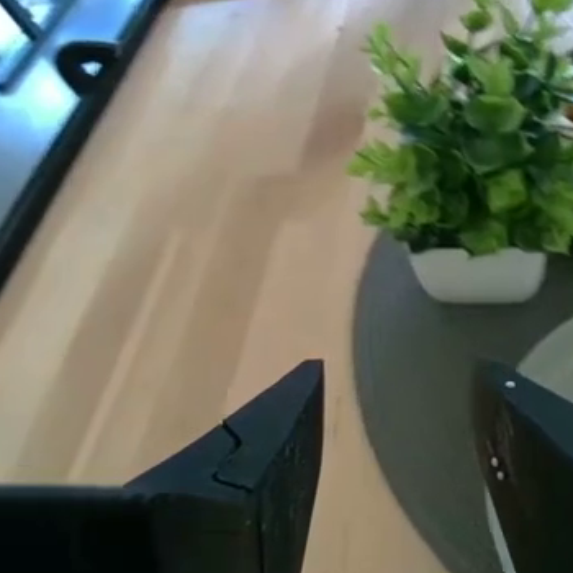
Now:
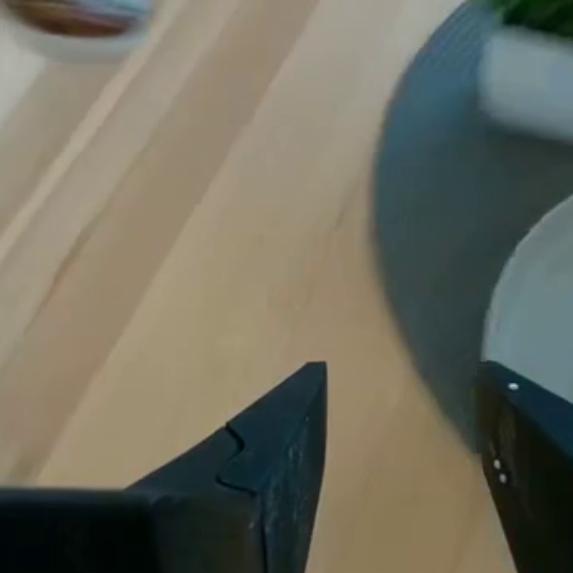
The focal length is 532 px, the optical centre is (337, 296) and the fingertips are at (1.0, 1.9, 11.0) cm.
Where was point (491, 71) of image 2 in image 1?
[420, 274]
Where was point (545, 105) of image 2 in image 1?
[478, 286]
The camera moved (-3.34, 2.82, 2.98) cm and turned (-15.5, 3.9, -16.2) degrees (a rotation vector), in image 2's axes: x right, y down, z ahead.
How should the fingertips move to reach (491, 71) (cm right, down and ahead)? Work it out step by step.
Same point in image 1: (420, 274)
Lens distortion: small
Without the rotation = (420, 274) rotated by (15.5, -3.9, 16.2) degrees = (410, 148)
Parallax in x = 410 - 491 = -81 px
Pixels from centre = 410 - 337 = 73 px
Depth = (focal length * move right - pixels from centre * move ahead) / parallax = (532 * (-3.34) - 73 * 2.98) / (-81) = (-1776.88 - 217.54) / (-81) = -1994.42 / (-81) = 24.6 cm
Right of the camera = (x - centre x) * depth / focal length = (491 - 337) * 24.6 / 532 = 7.1 cm
Down from the camera = (y - centre y) * depth / focal length = (71 - 296) * 24.6 / 532 = -10.4 cm
Offset = (right, down, depth) - fingertips = (7.1, -10.4, 24.6) - (1.0, 1.9, 11.0) = (6.1, -12.3, 13.6) cm
Between the fingers? no
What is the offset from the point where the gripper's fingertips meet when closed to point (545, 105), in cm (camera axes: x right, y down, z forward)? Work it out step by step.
Same point in image 1: (478, 286)
Lens distortion: small
Without the rotation = (478, 286) rotated by (15.5, -3.9, 16.2) degrees = (462, 177)
Parallax in x = 462 - 545 = -83 px
Pixels from centre = 462 - 337 = 125 px
Depth = (focal length * move right - pixels from centre * move ahead) / parallax = (532 * (-3.34) - 125 * 2.98) / (-83) = (-1776.88 - 372.5) / (-83) = -2149.38 / (-83) = 25.9 cm
Right of the camera = (x - centre x) * depth / focal length = (545 - 337) * 25.9 / 532 = 10.1 cm
Down from the camera = (y - centre y) * depth / focal length = (105 - 296) * 25.9 / 532 = -9.3 cm
Offset = (right, down, depth) - fingertips = (10.1, -9.3, 25.9) - (1.0, 1.9, 11.0) = (9.1, -11.2, 14.9) cm
Between the fingers? no
